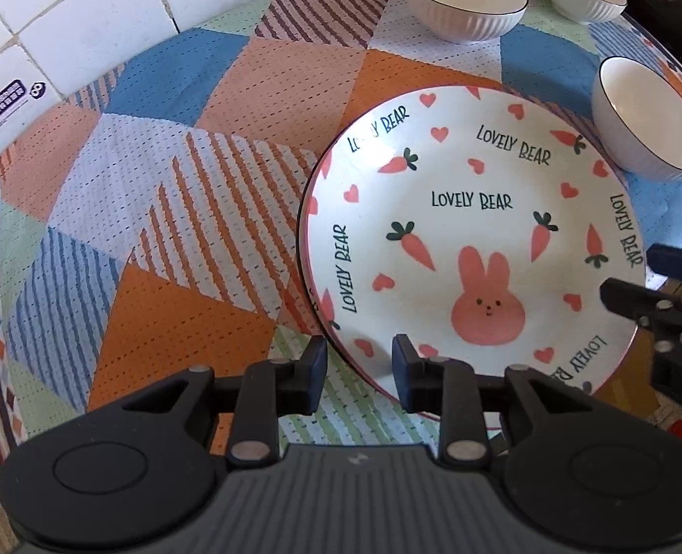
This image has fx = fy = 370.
is the camera less than 12 inches away from the patchwork tablecloth located at column 164, row 210
Yes or no?
yes
is the camera less than 5 inches away from the surface at column 159, row 105
Yes or no?
no
is the camera less than 20 inches away from the surface at column 400, row 298
Yes or no?
yes
is the camera less than 5.9 inches away from the surface at column 617, row 162
Yes or no?
no
is the camera less than 20 inches away from the surface at column 493, row 87
Yes or no?
yes
is the camera less than 6 inches away from the surface at column 393, row 53
Yes or no?
no
What distance separates the surface at column 241, row 273 from the patchwork tablecloth located at column 164, row 210, in inches?
3.3
